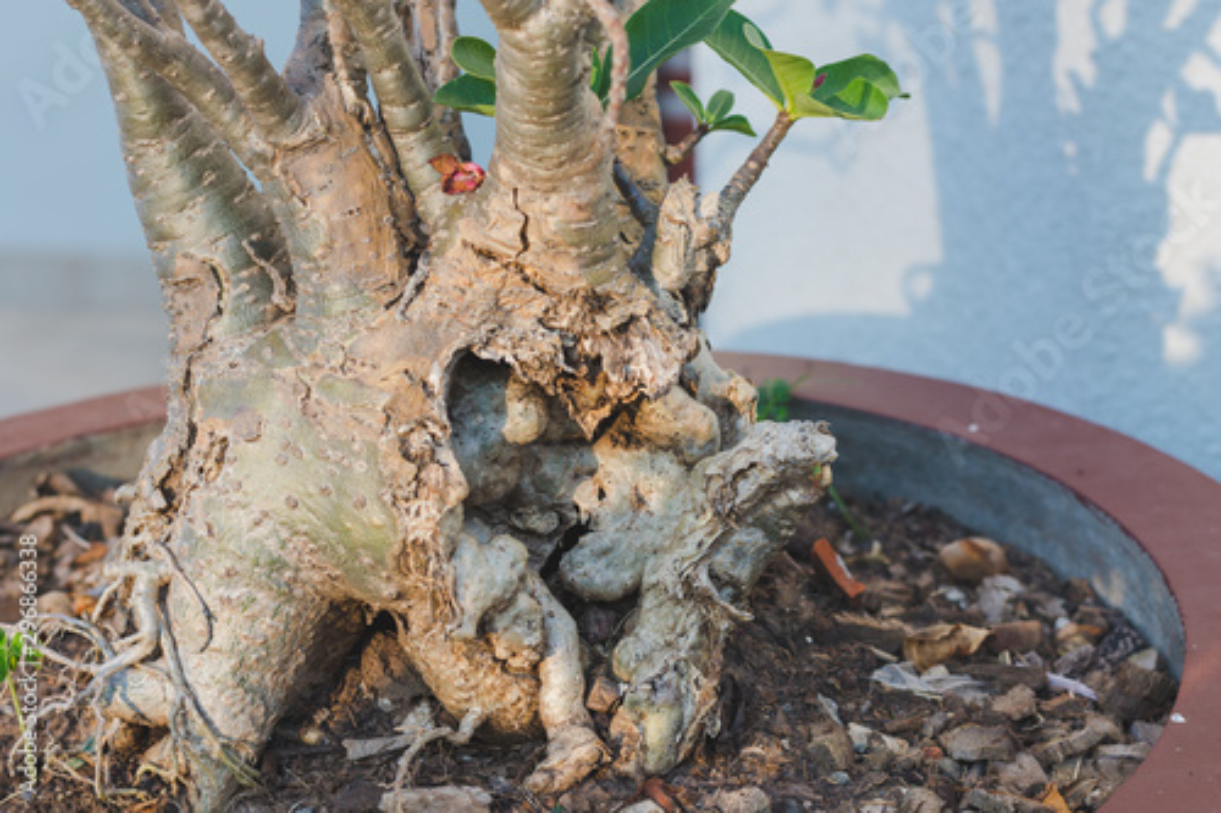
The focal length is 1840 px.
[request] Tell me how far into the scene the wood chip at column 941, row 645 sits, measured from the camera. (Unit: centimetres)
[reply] approx. 76.6 centimetres
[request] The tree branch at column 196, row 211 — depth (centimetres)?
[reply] approx. 71.2 centimetres
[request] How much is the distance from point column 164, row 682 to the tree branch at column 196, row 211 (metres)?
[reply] approx. 0.181 metres
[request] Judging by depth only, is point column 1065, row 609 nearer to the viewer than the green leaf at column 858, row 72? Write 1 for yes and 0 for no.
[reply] 0
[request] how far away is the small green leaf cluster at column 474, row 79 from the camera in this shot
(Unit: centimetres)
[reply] approx. 65.2 centimetres
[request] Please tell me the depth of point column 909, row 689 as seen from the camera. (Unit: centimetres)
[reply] approx. 73.6 centimetres
